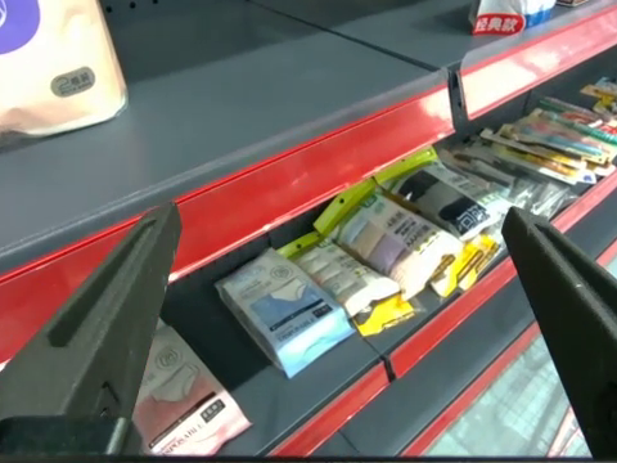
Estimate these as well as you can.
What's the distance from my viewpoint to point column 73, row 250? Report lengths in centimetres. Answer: 20.2 cm from the camera.
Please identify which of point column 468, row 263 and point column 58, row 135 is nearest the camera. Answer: The nearer one is point column 58, row 135.
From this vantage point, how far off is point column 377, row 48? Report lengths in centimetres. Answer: Close to 37.4 cm.
